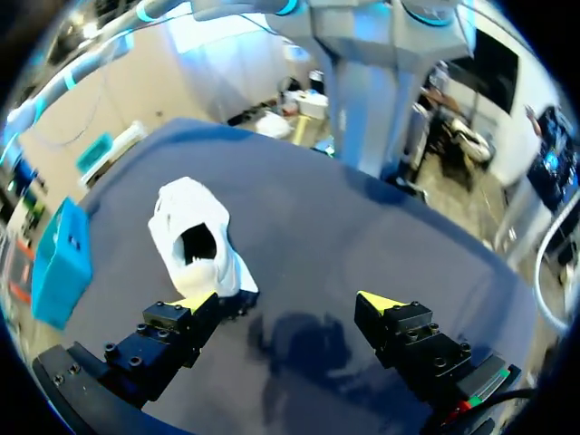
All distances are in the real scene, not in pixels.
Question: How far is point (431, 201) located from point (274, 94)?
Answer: 2521 mm

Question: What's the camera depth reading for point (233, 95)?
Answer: 1986 mm

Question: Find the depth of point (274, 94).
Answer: 2420 mm

